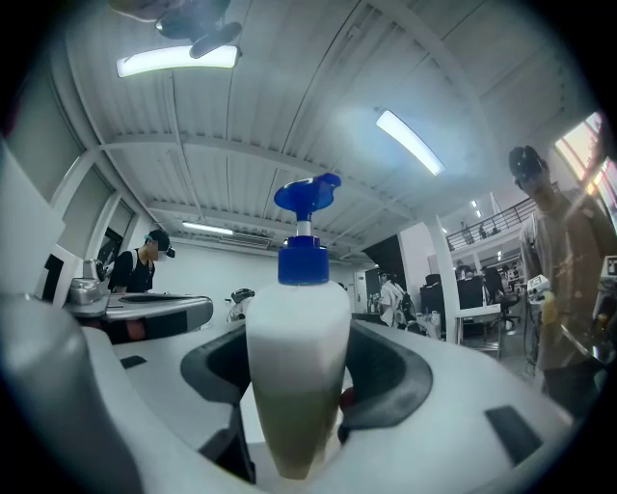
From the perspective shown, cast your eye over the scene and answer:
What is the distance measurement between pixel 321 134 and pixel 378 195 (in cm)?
137.7

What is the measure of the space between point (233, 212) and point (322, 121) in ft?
8.013

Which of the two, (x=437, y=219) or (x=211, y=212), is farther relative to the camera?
(x=211, y=212)

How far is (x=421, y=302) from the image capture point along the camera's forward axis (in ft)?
7.779

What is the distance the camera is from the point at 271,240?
415.1cm

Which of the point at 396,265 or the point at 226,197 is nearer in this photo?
the point at 226,197

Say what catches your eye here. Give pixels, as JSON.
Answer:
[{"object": "pump bottle", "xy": [298, 317]}]

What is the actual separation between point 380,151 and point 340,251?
3548 mm

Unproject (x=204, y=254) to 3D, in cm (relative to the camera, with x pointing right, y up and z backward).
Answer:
(-293.5, -19.0, -367.0)

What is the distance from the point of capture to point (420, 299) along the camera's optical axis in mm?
2541

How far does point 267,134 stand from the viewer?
1394 mm

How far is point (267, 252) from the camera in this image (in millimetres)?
4107

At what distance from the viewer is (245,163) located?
1776 millimetres

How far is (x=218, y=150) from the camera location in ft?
4.347

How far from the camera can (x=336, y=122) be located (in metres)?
1.250

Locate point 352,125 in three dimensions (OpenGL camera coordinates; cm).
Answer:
(49.9, 133.6, -127.5)

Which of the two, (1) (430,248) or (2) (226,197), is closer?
(2) (226,197)

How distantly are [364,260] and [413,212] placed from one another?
2.811m
